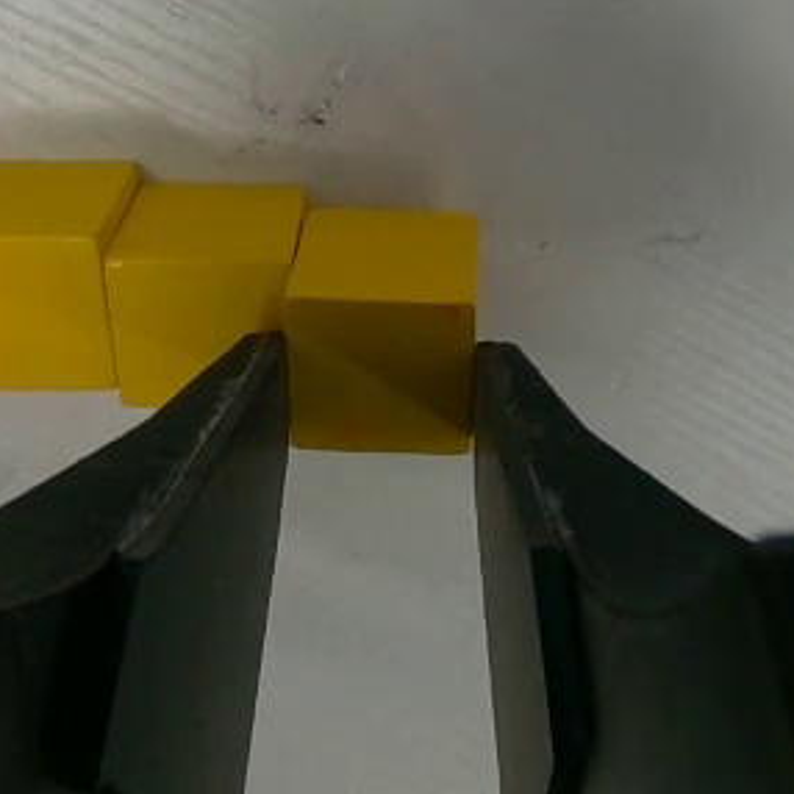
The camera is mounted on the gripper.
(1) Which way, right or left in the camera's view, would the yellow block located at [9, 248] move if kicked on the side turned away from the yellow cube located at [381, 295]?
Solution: right
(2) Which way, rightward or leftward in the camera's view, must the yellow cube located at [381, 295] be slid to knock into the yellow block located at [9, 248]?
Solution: leftward
